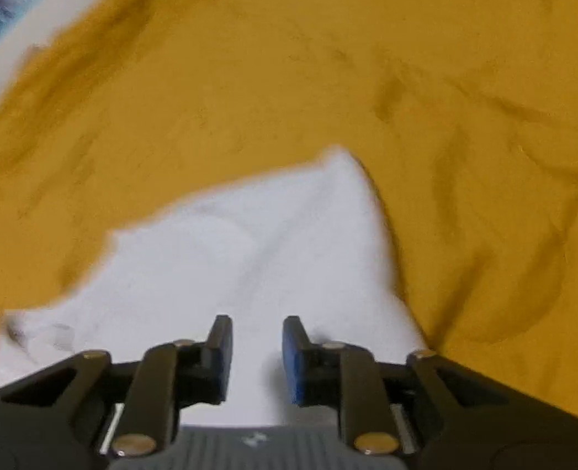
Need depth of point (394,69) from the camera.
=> 32.7 cm
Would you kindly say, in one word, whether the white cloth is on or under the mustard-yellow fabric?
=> On
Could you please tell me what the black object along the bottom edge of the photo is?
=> It is a gripper with two fingers.
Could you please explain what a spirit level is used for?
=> A spirit level is used to check whether a surface is perfectly horizontal or vertical.
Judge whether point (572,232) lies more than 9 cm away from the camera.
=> yes
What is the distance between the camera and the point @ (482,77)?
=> 25.8 cm
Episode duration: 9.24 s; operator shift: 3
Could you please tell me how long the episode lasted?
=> The episode lasted 9.24 s.
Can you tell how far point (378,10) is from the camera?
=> 41.4 cm
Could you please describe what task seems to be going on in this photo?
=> Some white cloth seems to be being handled, perhaps to pick it up or fold it.
